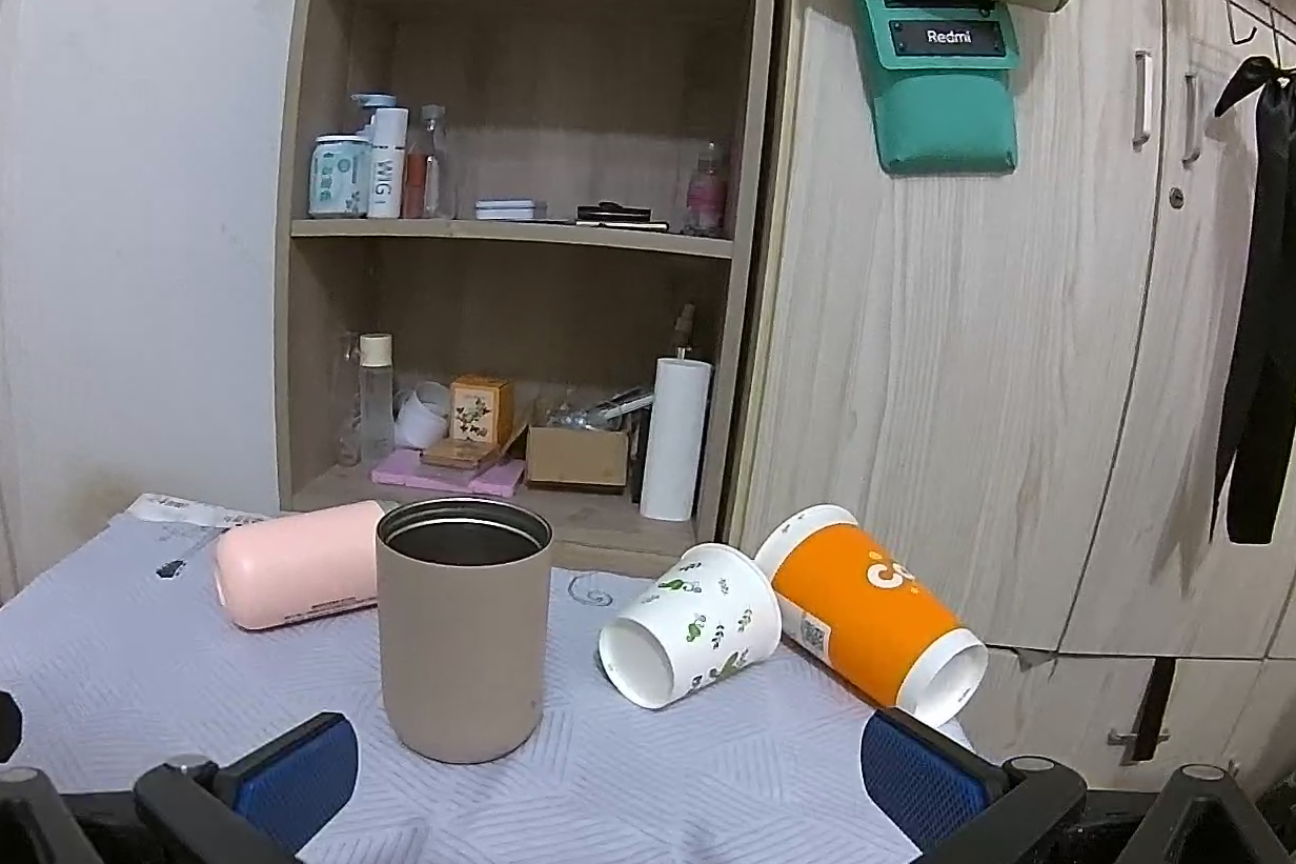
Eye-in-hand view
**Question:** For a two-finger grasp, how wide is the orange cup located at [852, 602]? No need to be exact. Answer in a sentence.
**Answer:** I'd put it at 7 centimeters.

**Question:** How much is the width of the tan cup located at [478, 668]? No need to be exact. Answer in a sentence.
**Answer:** I'd say 7 centimeters.

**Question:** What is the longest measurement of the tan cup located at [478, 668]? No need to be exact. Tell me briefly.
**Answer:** Around 12 centimeters, longest side.

